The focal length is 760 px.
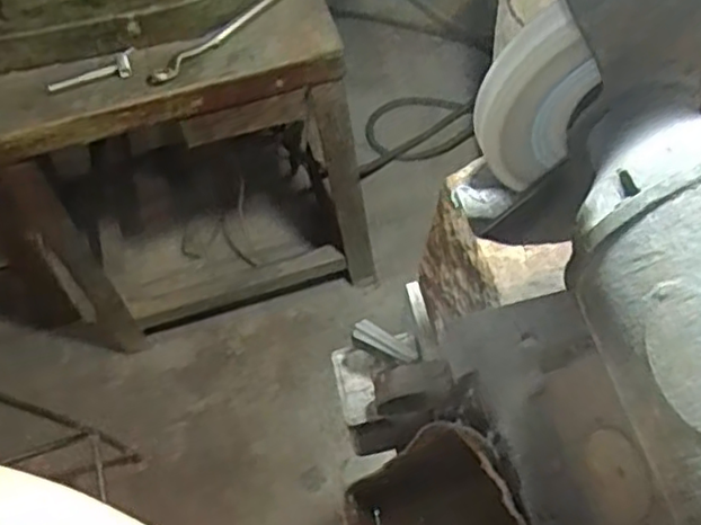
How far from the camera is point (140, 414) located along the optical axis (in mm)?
1482

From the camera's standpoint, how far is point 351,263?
1.53 meters

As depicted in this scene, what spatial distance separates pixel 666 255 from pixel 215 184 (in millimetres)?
1569

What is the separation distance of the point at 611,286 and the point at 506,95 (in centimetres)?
13.8

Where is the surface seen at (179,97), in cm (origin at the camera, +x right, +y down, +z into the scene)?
(-23.2, -22.5, 104.4)

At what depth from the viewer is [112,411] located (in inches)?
58.61

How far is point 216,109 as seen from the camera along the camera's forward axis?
1083mm

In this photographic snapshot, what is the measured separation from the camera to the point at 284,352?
1.53 meters

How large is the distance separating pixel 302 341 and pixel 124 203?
62.4cm

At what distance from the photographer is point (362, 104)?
184.8cm

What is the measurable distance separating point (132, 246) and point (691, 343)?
1546 mm

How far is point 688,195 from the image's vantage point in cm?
37.5

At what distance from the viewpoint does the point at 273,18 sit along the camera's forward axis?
1.10m

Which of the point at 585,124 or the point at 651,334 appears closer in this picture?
the point at 651,334

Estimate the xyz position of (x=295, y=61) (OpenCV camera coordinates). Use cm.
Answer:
(-7.6, -27.8, 105.9)

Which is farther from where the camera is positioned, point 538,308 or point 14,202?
point 14,202

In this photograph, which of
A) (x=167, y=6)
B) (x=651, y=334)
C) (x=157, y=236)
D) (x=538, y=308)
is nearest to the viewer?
(x=651, y=334)

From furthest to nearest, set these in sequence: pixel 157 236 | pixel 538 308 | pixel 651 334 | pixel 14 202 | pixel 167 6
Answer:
pixel 157 236 > pixel 14 202 > pixel 167 6 > pixel 538 308 > pixel 651 334

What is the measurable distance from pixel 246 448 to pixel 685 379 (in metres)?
1.15

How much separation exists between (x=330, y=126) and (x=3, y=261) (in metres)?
0.73

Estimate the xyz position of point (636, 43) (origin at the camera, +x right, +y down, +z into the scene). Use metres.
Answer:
(0.167, -0.128, 0.443)

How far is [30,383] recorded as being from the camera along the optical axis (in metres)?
1.49

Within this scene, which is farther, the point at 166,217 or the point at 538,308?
the point at 166,217
